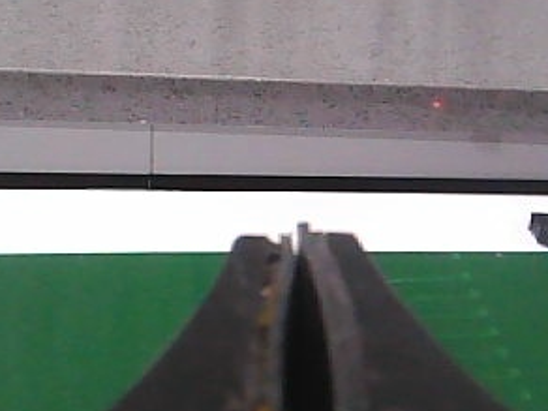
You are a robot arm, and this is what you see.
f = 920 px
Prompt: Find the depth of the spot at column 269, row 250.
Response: 11.3cm

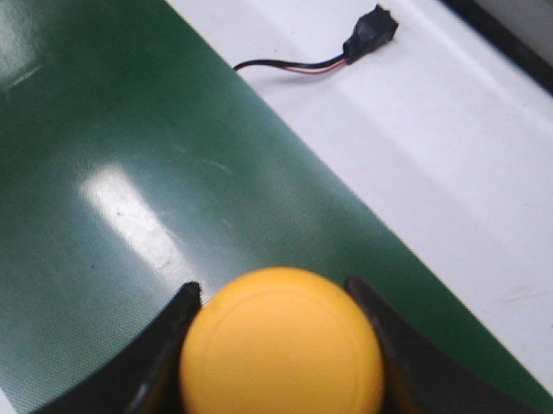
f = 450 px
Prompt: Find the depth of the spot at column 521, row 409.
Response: 6.4cm

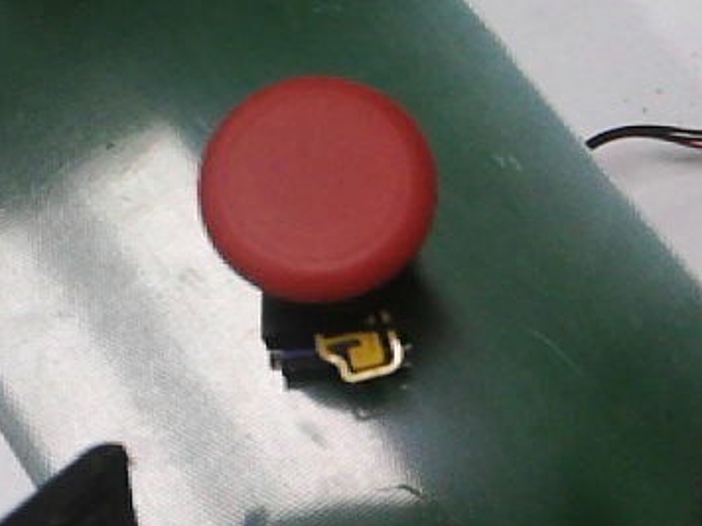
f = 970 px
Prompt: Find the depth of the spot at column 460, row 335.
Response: 22.3cm

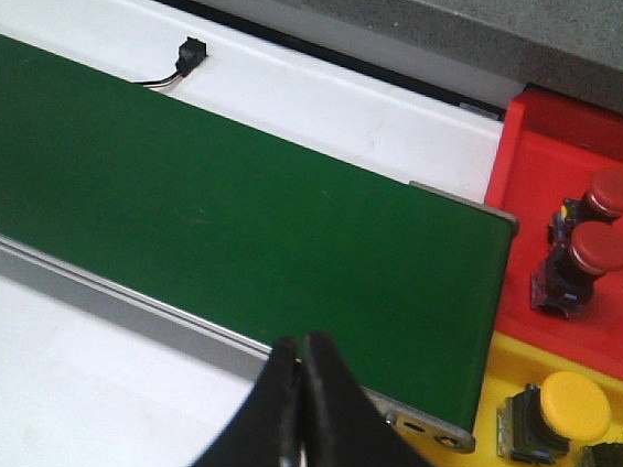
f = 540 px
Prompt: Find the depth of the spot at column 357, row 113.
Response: 50.6cm

